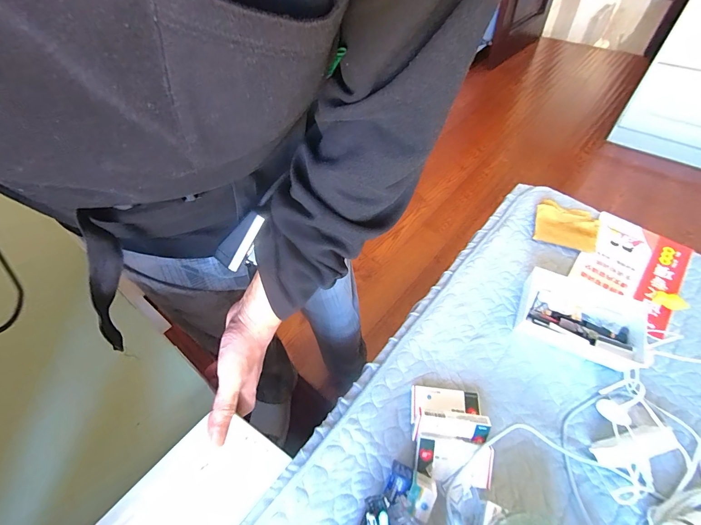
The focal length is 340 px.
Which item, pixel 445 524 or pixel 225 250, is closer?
pixel 225 250

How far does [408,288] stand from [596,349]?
0.76 m

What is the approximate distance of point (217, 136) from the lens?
21.4 cm

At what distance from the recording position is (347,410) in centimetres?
62.4

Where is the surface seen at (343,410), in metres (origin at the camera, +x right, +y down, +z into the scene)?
(-0.014, 0.279, 0.631)

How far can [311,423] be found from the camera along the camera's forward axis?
1.06 m

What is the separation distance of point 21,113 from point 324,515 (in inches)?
24.67

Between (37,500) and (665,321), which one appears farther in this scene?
(665,321)

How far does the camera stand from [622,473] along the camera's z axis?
56.7 cm

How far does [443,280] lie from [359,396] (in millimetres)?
341

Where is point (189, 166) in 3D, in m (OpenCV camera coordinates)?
(-0.113, -0.068, 0.236)

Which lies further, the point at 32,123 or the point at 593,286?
the point at 593,286

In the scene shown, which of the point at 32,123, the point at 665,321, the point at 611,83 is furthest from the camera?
the point at 611,83

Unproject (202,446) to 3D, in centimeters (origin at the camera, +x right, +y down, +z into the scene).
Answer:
(-15.2, 18.9, 34.5)

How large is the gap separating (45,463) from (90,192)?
34.7 cm

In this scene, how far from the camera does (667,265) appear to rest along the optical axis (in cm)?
79.5

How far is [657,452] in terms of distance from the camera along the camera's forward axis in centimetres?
56.3

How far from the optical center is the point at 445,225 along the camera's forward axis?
1.52 meters

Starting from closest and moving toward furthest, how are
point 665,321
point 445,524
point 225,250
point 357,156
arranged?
point 357,156, point 225,250, point 445,524, point 665,321

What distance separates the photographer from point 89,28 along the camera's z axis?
0.14 m

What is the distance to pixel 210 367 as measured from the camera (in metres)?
0.43

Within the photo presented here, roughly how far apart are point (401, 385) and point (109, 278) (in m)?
0.52

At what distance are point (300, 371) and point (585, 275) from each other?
2.875 feet
